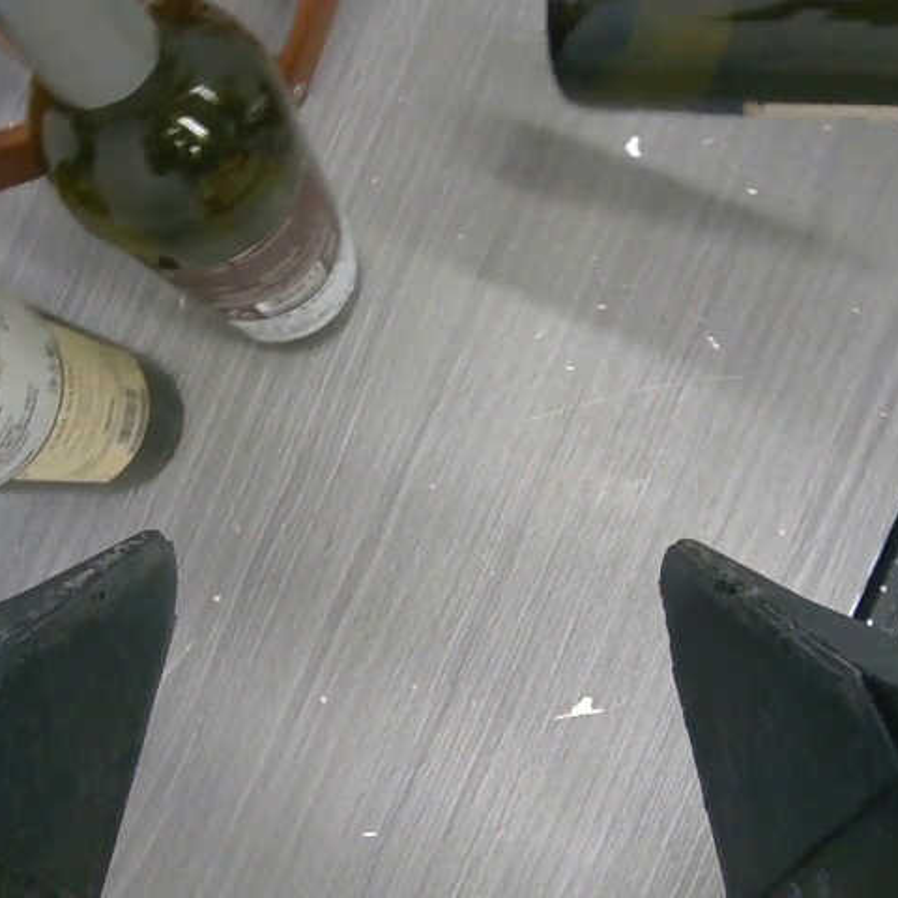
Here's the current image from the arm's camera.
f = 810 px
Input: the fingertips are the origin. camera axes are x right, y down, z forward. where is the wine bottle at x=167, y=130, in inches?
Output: [-2.5, -4.0, 2.2]
